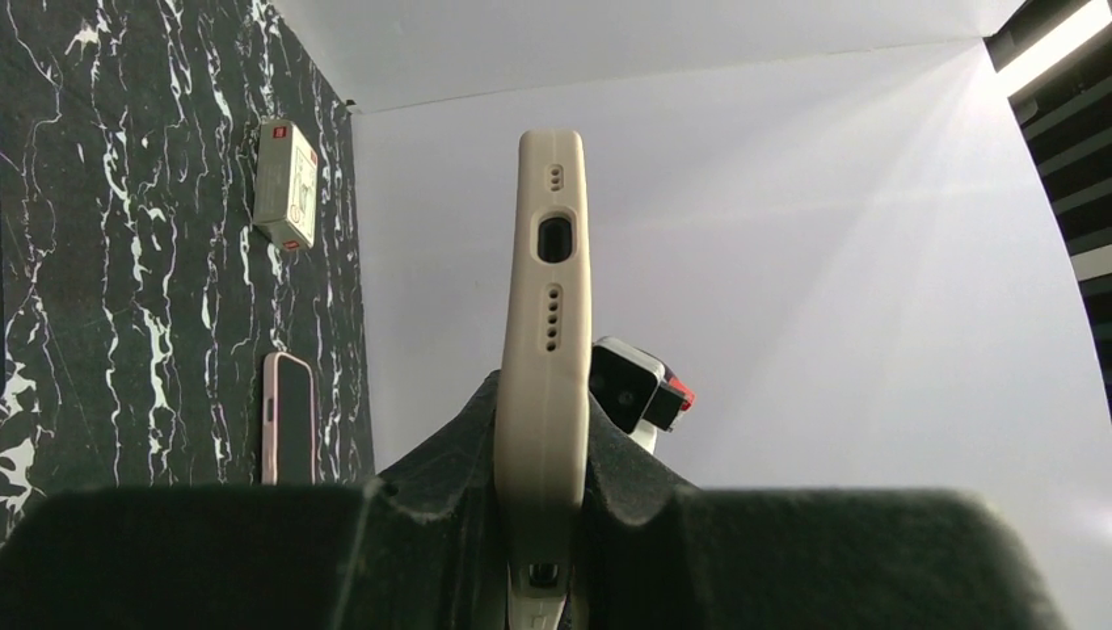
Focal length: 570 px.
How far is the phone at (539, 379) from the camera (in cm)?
8.5
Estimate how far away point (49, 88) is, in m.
0.30
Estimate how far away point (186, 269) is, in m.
0.40
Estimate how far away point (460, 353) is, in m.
0.80
